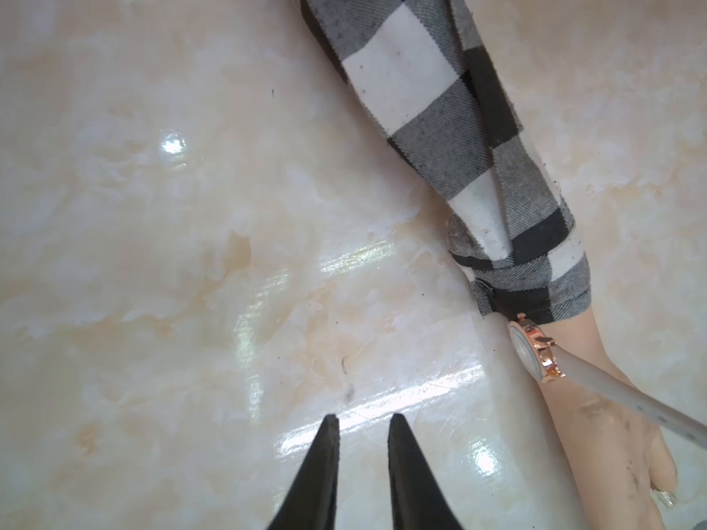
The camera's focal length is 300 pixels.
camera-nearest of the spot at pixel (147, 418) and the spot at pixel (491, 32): spot at pixel (147, 418)
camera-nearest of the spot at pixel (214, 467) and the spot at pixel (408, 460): spot at pixel (408, 460)
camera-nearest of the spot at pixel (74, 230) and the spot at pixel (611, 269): spot at pixel (74, 230)
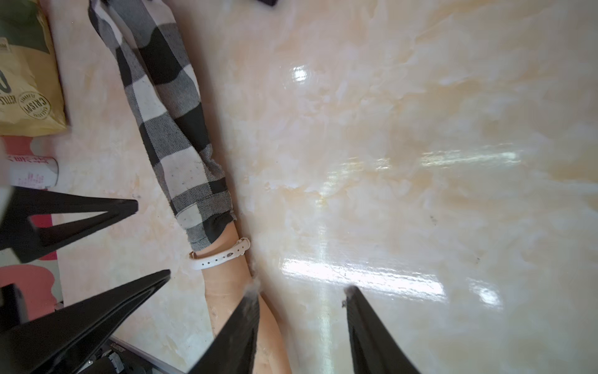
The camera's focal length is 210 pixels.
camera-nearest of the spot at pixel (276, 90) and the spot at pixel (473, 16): spot at pixel (473, 16)
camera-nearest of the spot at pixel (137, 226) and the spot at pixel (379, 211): spot at pixel (379, 211)
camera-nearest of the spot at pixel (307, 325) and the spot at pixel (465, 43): spot at pixel (465, 43)
